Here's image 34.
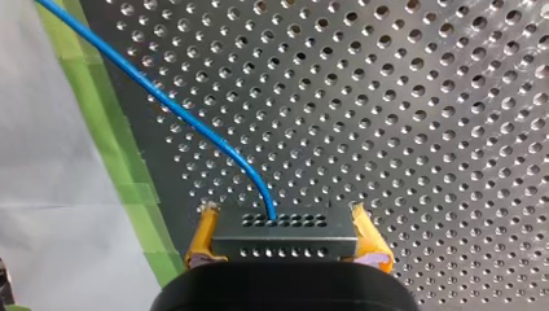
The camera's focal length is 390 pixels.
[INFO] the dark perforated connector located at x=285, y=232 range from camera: 4.4 inches
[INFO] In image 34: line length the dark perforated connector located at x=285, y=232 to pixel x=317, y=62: 7.9 inches
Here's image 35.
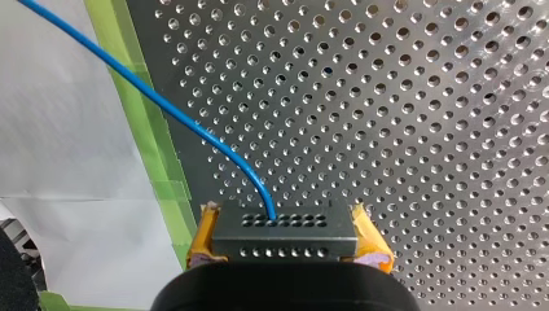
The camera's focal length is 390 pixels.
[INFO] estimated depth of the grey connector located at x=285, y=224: 4.6 inches
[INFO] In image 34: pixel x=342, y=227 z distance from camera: 4.5 inches
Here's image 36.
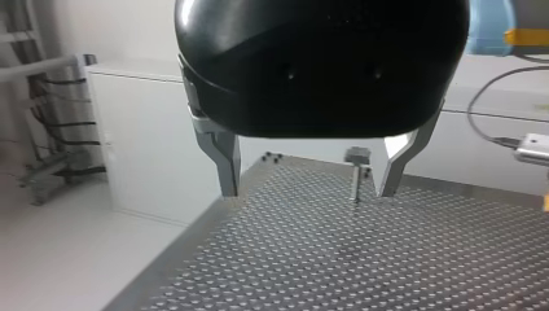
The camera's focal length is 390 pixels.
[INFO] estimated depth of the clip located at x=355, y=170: 28.7 inches
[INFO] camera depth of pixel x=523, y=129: 46.2 inches
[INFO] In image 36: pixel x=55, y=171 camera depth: 82.9 inches
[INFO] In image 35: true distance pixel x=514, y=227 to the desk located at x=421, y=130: 5.2 inches
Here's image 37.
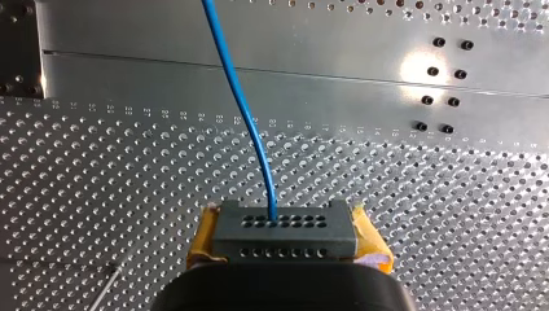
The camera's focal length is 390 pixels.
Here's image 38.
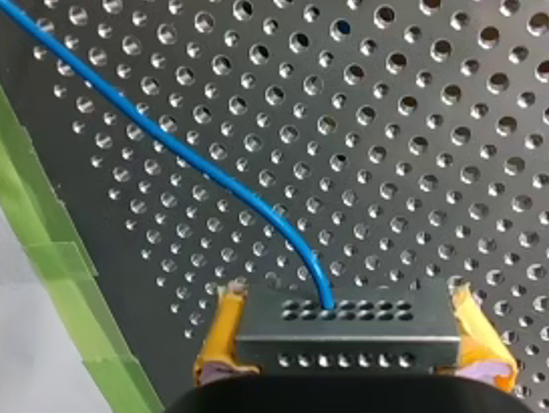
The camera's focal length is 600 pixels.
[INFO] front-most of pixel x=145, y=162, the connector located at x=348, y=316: The connector located at x=348, y=316
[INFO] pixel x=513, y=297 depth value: 12.0 inches
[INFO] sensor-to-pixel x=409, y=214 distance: 11.8 inches
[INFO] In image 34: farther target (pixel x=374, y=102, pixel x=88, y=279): Pixel x=88, y=279
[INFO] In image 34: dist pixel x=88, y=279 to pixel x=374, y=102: 16.4 inches
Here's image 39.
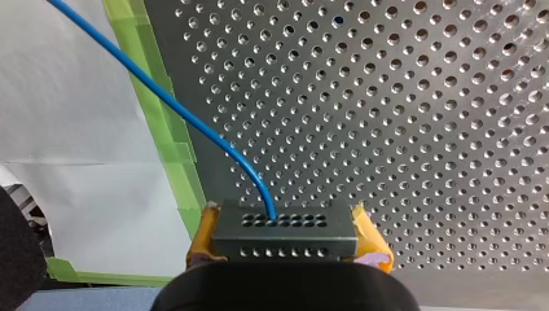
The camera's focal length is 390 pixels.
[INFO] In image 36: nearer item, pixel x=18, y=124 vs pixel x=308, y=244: Pixel x=308, y=244
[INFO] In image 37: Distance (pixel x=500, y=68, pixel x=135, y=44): 15.3 inches
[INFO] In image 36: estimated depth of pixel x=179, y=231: 72.9 inches
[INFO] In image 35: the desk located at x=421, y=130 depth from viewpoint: 12.9 inches
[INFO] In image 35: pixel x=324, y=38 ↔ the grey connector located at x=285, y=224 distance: 8.9 inches
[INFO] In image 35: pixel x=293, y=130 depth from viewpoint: 14.0 inches
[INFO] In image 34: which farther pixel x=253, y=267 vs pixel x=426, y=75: Pixel x=426, y=75
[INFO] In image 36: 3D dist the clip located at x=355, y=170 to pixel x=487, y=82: 36.7 inches
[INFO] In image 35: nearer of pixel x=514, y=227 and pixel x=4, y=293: Pixel x=514, y=227
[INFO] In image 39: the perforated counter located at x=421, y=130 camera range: 13.4 inches
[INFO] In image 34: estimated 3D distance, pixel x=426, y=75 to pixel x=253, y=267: 9.5 inches
